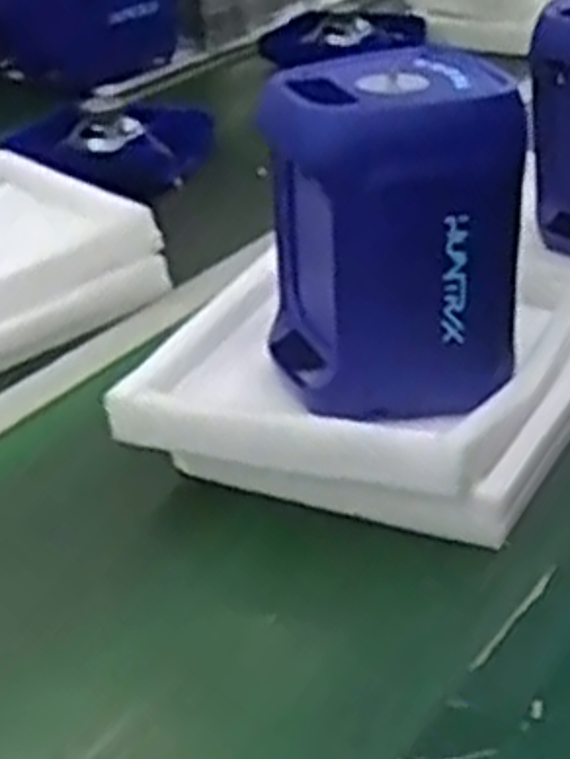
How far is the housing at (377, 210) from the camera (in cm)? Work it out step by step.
Edges: (391, 48), (391, 419)
True size ≈ 28.4 cm
Size in the image = 419 - 48 = 371 px
Focal length ≈ 1220 px
Distance = focal length * true size / size in the image = 1220 * 28.4 / 371 = 93.4 cm
